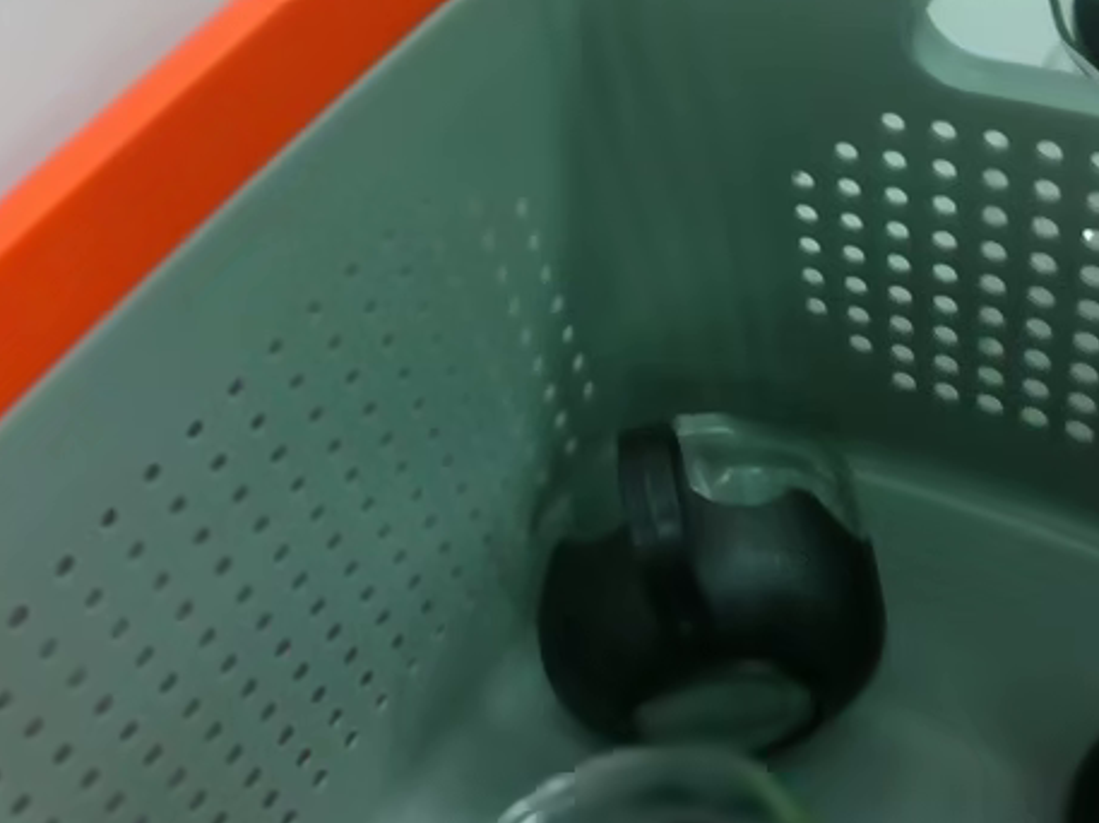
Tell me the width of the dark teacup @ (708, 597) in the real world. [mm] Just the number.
74

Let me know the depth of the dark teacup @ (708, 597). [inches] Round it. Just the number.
12

